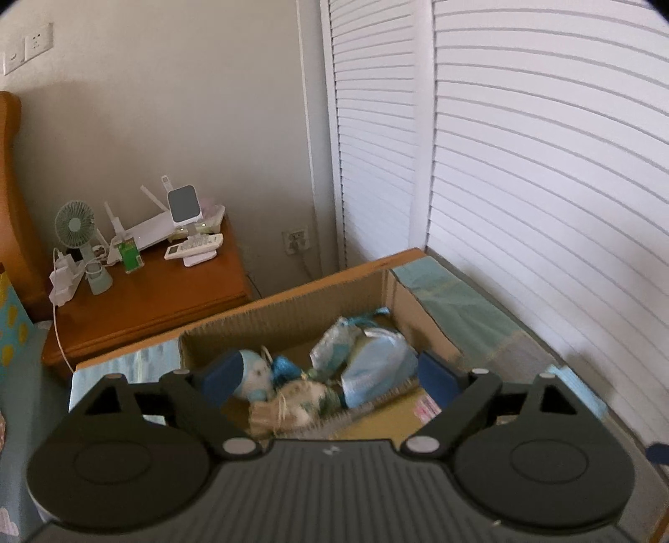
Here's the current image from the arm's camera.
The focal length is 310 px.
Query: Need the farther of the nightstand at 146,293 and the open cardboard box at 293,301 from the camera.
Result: the nightstand
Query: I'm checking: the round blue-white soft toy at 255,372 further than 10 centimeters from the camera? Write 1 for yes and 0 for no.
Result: 1
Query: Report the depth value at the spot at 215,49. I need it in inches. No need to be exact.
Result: 23 inches
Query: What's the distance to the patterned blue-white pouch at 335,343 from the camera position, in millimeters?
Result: 276 millimeters
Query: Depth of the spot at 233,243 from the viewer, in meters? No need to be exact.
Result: 0.68 meters
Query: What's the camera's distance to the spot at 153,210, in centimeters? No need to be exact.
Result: 74 centimeters
